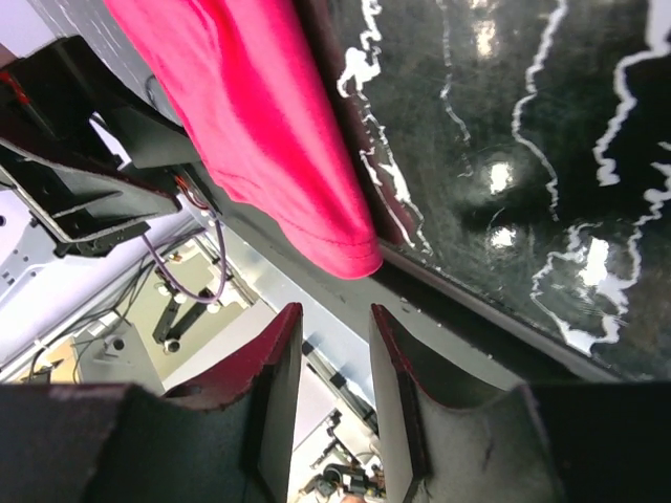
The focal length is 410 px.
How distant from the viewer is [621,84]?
6.1 centimetres

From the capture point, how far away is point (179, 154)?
321 millimetres

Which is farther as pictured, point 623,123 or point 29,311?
point 29,311

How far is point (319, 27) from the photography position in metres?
0.11

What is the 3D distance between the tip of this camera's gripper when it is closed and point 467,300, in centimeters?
5.8

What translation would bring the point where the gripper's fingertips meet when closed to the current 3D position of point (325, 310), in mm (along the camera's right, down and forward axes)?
(-12, 33, 244)

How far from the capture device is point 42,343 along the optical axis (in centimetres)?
77.6

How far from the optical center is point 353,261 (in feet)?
0.56

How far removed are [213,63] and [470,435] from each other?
14.5cm

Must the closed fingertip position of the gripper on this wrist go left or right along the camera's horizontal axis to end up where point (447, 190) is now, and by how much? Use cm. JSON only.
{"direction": "right", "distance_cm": 3.2}

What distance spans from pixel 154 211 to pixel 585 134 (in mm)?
266

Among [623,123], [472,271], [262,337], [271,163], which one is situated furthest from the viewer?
[271,163]

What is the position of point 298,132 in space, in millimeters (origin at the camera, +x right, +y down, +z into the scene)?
(-14, -42, 139)

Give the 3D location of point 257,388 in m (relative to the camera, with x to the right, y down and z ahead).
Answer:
(-0.015, 0.025, 0.076)

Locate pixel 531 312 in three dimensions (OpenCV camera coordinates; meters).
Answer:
(0.058, 0.017, 0.124)

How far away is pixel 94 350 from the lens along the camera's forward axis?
974 millimetres

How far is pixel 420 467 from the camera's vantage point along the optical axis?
0.211 feet

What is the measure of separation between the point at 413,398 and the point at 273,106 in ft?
0.35

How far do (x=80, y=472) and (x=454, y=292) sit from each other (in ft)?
0.52

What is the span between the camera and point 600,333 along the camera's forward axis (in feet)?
0.35

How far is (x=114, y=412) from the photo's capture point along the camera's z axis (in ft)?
0.11

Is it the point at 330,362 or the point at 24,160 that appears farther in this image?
the point at 330,362

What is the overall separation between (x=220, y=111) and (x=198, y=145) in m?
0.08

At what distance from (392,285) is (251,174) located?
0.291 feet

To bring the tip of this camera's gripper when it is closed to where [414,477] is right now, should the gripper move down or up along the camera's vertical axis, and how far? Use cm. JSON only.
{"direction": "down", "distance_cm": 1.7}

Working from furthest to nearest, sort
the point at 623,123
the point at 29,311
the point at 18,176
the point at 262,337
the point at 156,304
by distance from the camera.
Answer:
the point at 156,304
the point at 29,311
the point at 18,176
the point at 262,337
the point at 623,123
